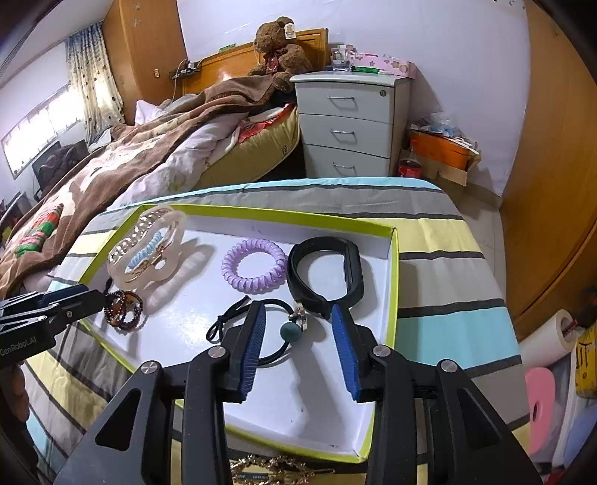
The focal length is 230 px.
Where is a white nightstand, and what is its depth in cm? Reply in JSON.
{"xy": [351, 115], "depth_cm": 71.8}
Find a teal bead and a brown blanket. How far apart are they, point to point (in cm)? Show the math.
Teal bead: at (291, 332), depth: about 13.2 cm
Brown blanket: at (121, 171), depth: about 59.6 cm
Offset in the image plane: about 69.5 cm
Depth offset = 59.6 - 13.2 = 46.4 cm
Total distance = sqrt(offset in the image plane^2 + depth offset^2) = sqrt(69.5^2 + 46.4^2) = 83.6 cm
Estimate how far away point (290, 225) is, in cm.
18.6
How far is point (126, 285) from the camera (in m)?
0.155
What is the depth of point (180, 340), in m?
0.146
